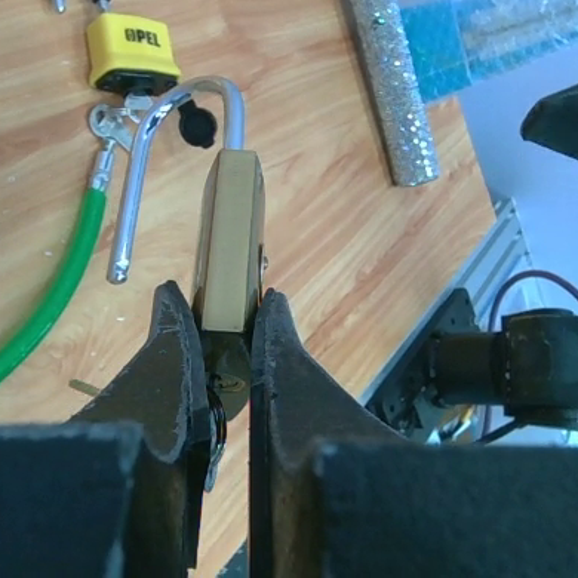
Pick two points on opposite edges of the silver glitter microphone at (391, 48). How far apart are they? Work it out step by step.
Actual size ~ 4.0 cm
Edges: (362, 55), (408, 45)
Size in the image = sqrt((408 - 362)**2 + (55 - 45)**2) = 47 px
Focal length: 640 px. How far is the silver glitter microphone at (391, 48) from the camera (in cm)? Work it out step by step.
Distance = focal length * actual size / size in the image = 640 * 4.0 / 47 = 54.5 cm
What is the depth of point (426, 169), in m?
0.560
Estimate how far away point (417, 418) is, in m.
0.534
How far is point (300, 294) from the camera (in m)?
0.458
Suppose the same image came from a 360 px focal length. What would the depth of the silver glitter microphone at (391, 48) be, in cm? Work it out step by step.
Distance = focal length * actual size / size in the image = 360 * 4.0 / 47 = 30.6 cm
